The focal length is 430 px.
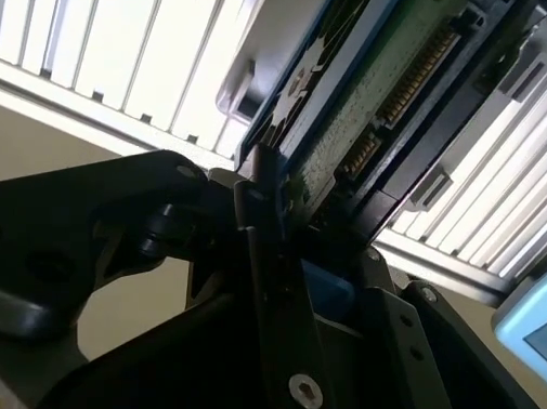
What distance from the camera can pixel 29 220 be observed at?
7.8cm

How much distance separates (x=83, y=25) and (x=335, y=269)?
0.29 metres

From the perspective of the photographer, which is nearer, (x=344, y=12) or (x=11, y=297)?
(x=11, y=297)

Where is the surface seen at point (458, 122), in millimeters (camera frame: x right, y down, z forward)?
(48, -21, 109)

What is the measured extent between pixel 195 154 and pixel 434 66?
27.7 cm

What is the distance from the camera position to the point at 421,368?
0.277 ft

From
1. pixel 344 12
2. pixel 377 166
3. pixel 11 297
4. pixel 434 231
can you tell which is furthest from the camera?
pixel 434 231

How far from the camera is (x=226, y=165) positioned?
0.37 meters

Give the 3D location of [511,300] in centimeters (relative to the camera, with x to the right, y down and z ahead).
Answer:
(23.5, 9.5, 41.8)

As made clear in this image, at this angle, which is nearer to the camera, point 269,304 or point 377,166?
point 269,304

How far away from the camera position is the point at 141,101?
0.34m

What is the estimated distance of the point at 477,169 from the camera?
370 mm

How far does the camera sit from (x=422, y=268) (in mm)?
423

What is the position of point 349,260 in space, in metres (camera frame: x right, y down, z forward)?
(0.023, 0.017, 0.128)

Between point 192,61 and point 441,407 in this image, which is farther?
point 192,61

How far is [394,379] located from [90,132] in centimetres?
33.5

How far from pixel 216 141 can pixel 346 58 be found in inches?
9.18

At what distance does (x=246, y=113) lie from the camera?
1.084 feet

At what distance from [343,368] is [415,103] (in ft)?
0.22

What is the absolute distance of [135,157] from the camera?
0.11 m

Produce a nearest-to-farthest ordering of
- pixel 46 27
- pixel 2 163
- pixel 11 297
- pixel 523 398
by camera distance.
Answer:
pixel 11 297, pixel 523 398, pixel 46 27, pixel 2 163

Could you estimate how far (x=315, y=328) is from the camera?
8.3cm

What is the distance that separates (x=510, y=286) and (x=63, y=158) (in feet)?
3.81
